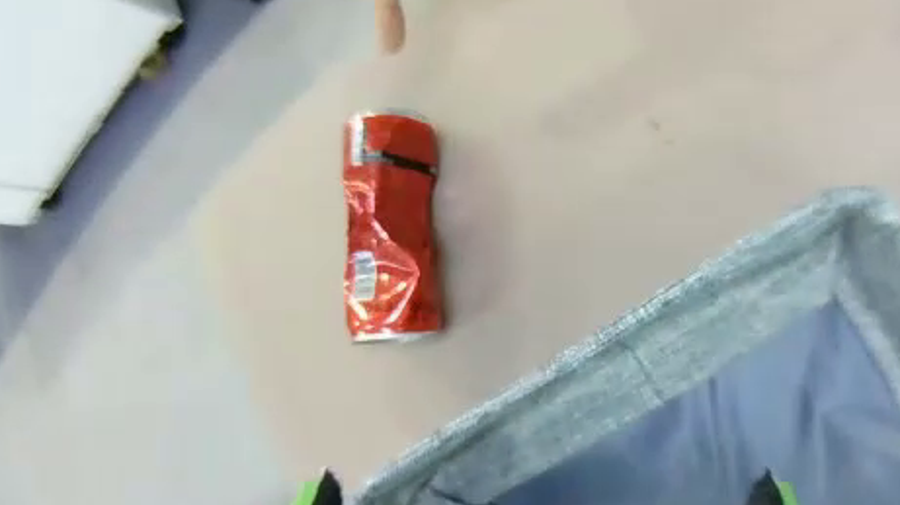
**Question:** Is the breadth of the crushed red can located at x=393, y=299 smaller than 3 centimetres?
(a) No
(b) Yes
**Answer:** a

